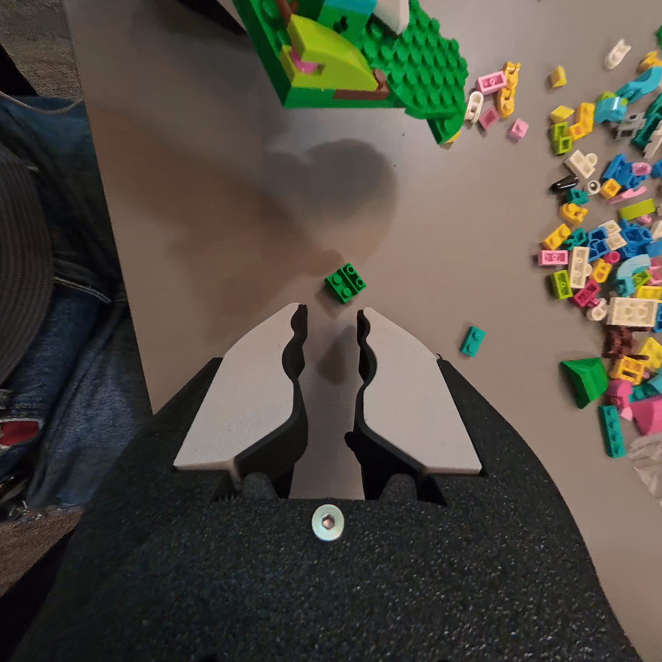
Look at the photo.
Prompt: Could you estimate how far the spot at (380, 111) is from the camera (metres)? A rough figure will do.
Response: 0.15

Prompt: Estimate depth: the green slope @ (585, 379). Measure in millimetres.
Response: 159

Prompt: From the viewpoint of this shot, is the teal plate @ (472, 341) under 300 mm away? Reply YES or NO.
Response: YES.

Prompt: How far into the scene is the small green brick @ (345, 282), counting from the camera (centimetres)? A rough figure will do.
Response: 14

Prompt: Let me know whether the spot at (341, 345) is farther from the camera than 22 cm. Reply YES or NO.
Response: NO.

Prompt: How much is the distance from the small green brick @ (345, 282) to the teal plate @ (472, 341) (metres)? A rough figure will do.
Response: 0.08

